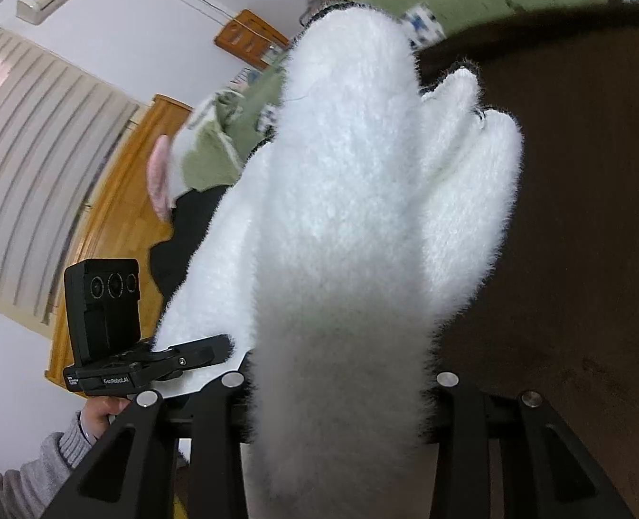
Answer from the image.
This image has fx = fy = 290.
By my estimate, the garment near column 362, row 217 is 8.0 centimetres from the camera.
Relative to the camera, the surface at column 329, row 333 sits at a depth of 7.5 centimetres.
Comparing how far the surface at column 572, row 200 and the surface at column 343, row 208 are from the camera, the farther is the surface at column 572, row 200.
Between the surface at column 146, row 238 and the surface at column 478, row 379, the one more in the foreground is the surface at column 478, row 379.
Looking at the surface at column 176, row 131 and the surface at column 117, row 404, the camera sits closer to the surface at column 117, row 404.
The vector from the garment near column 362, row 217 to the surface at column 146, row 238 has a length of 128.8 centimetres.
